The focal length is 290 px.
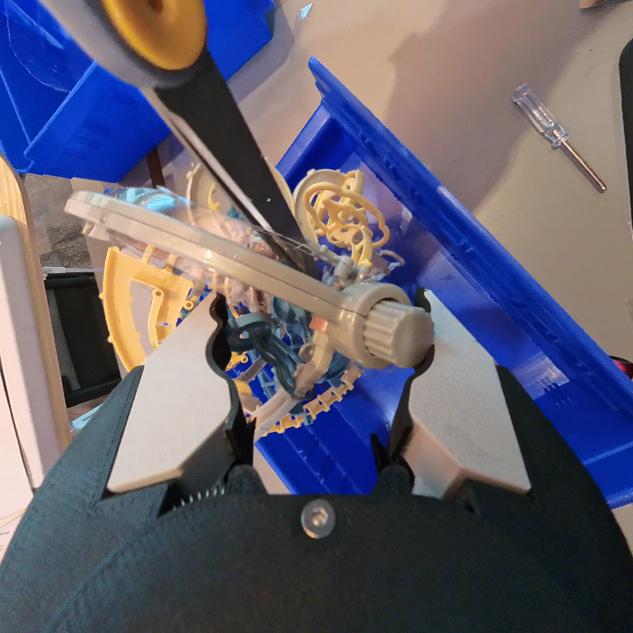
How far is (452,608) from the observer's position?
39mm

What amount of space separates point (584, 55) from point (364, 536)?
304 millimetres

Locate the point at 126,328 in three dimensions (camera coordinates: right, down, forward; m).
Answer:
(-0.093, 0.006, 0.142)

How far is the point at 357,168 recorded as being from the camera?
0.253 meters

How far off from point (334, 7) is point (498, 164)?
0.193m

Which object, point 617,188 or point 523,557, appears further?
point 617,188

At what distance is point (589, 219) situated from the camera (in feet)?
0.653

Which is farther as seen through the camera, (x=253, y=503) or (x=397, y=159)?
(x=397, y=159)

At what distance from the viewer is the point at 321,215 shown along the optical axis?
161 mm

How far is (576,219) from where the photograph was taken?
202 mm

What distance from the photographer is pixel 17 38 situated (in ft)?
0.980

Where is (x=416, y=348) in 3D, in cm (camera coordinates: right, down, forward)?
(3.1, 1.0, 8.9)

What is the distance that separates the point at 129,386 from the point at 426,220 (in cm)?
21.4

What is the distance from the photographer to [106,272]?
0.133 metres

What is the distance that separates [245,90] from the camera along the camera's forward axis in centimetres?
28.9

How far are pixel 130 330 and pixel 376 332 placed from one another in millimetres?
124

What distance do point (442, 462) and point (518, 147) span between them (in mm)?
248

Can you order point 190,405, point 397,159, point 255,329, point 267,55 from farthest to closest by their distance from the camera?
point 267,55, point 397,159, point 255,329, point 190,405

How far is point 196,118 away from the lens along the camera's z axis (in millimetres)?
74

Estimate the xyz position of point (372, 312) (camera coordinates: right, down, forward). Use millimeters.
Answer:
(18, -1, 90)

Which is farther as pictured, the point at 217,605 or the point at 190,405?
the point at 190,405

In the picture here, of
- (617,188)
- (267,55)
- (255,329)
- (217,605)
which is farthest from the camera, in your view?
(267,55)

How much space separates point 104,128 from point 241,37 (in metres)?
0.159
